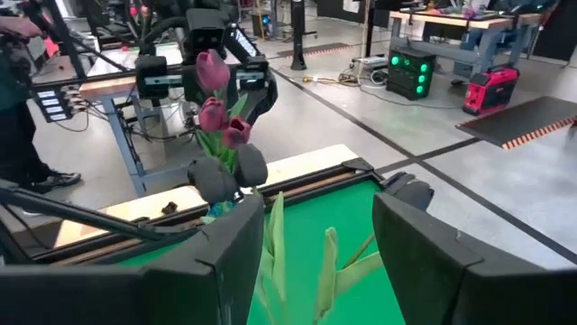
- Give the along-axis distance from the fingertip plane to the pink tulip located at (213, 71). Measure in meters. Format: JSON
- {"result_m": 0.296}
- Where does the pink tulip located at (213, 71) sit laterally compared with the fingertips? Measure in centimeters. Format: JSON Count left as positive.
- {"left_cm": 10.6}
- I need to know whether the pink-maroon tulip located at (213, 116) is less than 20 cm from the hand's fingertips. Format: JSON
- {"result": false}
